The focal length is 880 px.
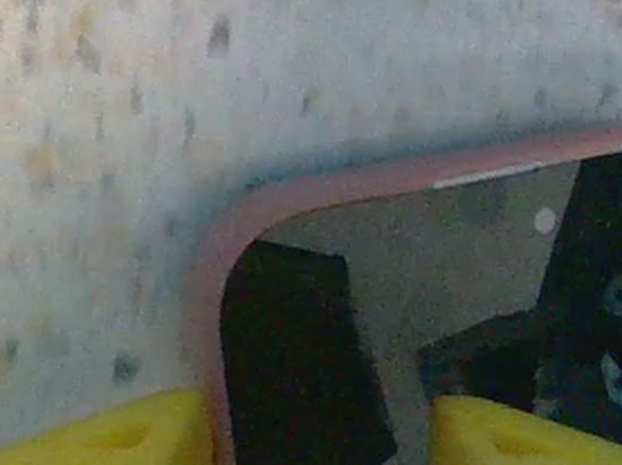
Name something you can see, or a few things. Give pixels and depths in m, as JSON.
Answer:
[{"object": "pink phone case", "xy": [207, 302], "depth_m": 0.098}, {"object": "screen", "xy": [488, 257], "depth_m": 0.111}]

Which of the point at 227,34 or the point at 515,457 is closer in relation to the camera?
the point at 515,457

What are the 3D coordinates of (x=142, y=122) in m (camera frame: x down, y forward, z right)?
(-0.013, 0.100, -0.019)

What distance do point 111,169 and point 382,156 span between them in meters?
0.034

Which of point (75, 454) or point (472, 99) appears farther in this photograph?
point (472, 99)

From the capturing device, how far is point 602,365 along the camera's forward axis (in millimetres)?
120

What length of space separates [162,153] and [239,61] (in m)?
0.014

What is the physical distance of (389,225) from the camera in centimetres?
10.5

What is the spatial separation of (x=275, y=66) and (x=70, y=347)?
0.040 meters

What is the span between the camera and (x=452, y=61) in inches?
4.44

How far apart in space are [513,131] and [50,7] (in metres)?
0.062

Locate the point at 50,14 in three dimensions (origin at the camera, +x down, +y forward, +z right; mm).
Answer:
(-24, 94, -29)

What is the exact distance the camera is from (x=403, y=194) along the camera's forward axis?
105 millimetres

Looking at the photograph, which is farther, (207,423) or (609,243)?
(609,243)

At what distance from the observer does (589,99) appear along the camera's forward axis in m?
0.122

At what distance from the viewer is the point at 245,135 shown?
0.344 feet

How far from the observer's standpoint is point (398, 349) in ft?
0.355

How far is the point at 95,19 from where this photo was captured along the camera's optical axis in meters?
0.096
